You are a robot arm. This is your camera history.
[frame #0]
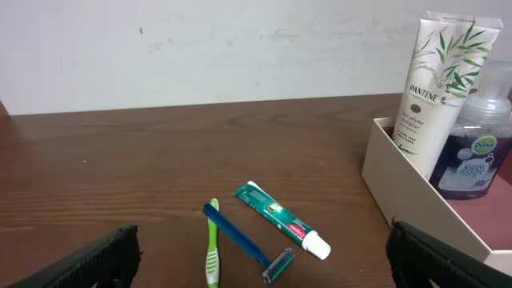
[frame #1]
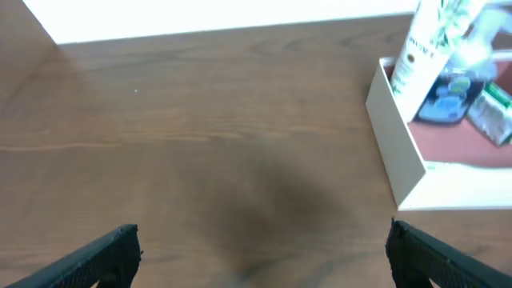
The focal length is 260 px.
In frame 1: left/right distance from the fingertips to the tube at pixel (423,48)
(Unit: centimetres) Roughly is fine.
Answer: My estimate is 19 cm right.
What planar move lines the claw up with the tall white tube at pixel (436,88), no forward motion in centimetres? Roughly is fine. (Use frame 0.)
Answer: The move is 17 cm right and 1 cm up.
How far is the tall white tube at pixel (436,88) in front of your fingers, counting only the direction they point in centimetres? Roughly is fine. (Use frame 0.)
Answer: It's 17 cm.
